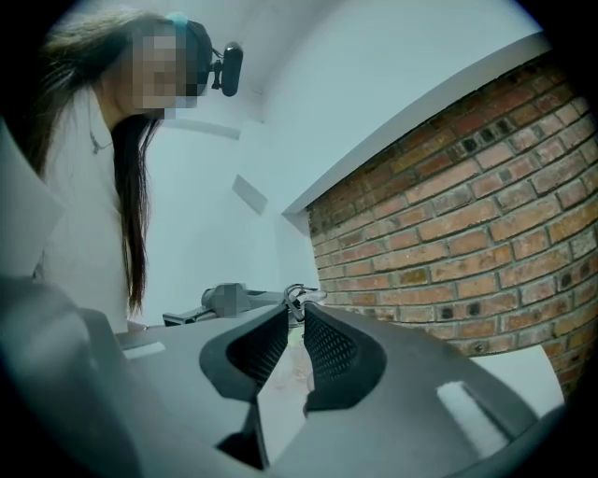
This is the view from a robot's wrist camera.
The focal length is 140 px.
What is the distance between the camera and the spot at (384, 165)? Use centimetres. Approximately 43.1 centimetres
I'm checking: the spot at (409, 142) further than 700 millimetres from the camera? No
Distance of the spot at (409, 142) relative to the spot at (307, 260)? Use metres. Approximately 0.659 metres
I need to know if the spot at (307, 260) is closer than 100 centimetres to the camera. Yes
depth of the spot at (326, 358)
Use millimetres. Approximately 73 millimetres
